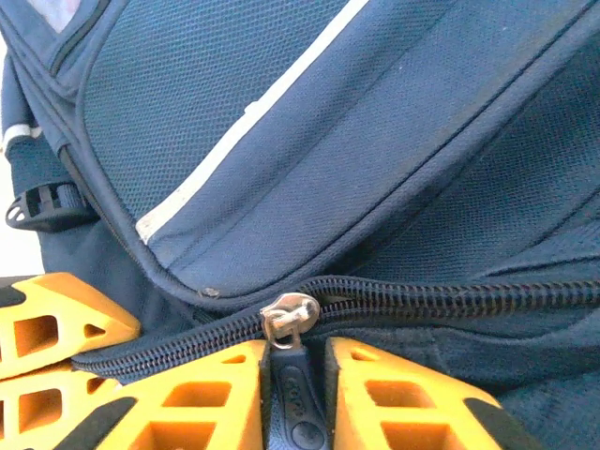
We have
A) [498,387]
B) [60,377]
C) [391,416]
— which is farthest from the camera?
[60,377]

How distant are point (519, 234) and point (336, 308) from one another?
0.182ft

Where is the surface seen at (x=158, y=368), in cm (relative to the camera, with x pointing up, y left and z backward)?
(-4.0, 3.8, -9.9)

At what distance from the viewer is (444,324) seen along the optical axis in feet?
0.274

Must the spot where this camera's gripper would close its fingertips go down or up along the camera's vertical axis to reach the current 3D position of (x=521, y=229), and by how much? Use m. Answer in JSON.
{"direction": "up", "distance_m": 0.032}

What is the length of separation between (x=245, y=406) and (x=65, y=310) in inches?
3.13

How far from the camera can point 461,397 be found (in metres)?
0.063

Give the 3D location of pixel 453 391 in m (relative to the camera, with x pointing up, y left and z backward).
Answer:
(-0.030, -0.028, -0.065)

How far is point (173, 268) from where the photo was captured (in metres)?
0.123

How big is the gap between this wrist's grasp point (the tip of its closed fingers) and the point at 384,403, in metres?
0.027

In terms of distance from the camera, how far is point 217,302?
0.357ft

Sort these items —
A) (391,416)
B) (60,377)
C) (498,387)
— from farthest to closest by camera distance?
(60,377) → (498,387) → (391,416)

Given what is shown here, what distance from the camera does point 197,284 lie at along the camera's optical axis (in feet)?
0.382

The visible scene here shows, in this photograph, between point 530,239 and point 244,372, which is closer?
point 244,372

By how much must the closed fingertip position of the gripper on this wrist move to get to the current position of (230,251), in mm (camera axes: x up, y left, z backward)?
(25, 22, -22)

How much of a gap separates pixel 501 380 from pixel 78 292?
125mm

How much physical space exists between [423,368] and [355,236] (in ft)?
0.122

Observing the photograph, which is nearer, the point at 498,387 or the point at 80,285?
the point at 498,387

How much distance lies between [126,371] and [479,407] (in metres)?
0.089

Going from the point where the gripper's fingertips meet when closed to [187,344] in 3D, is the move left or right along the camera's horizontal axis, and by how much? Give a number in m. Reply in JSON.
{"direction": "left", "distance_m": 0.030}

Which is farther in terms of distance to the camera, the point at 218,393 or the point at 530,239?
the point at 530,239

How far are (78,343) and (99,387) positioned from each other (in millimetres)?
16

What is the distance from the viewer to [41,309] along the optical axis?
10.7cm

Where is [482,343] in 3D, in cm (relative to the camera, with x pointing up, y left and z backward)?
(-2.7, -4.1, -8.2)

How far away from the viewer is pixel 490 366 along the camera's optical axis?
0.271 feet

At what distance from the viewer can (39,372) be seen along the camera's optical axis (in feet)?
0.350

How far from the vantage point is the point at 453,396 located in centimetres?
6.4
